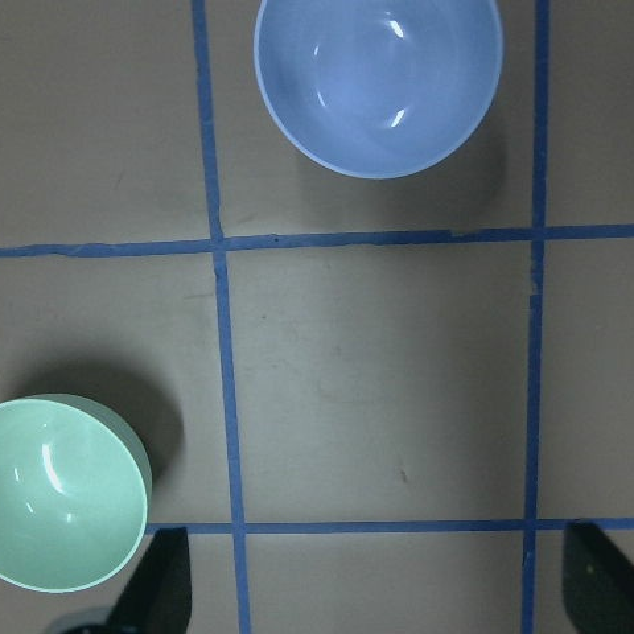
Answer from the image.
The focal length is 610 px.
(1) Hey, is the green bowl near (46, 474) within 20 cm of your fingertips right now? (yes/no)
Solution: No.
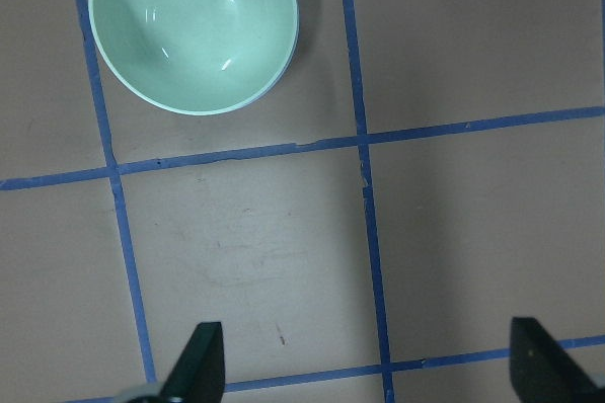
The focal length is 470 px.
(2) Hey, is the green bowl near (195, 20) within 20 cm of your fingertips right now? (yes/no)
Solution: No.
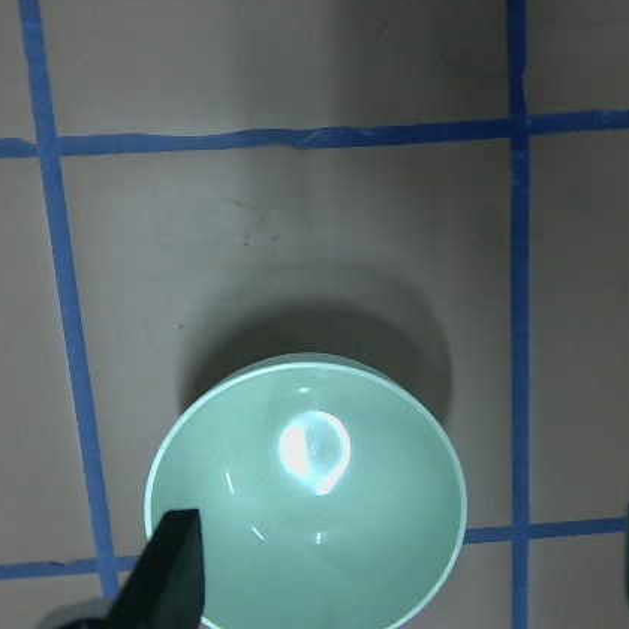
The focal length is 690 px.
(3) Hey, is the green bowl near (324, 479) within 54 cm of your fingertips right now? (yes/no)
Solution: Yes.
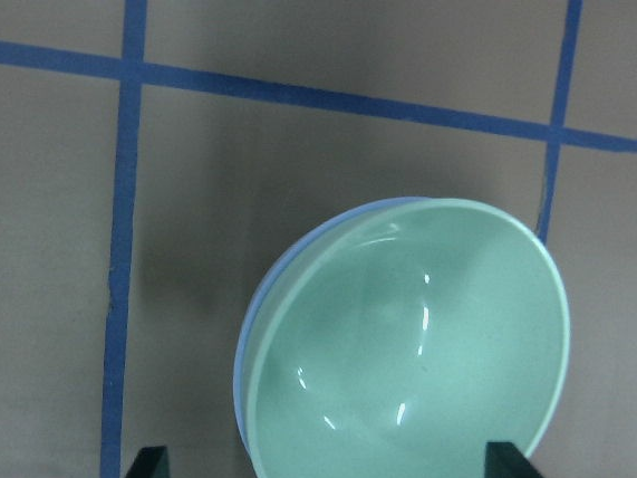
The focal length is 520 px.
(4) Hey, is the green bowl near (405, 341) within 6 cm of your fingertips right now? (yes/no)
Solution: No.
